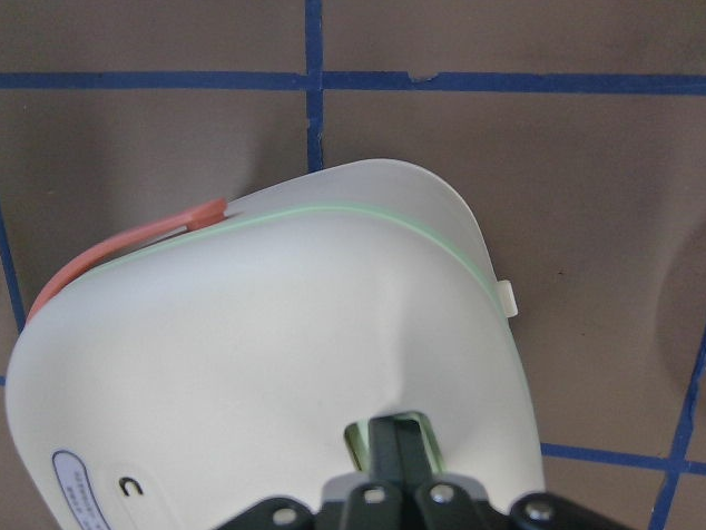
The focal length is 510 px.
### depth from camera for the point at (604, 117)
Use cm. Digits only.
27.6

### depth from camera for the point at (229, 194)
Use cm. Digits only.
33.3

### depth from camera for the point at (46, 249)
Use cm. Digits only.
37.8

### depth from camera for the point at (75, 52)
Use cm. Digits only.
32.0

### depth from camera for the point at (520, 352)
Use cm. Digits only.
33.3

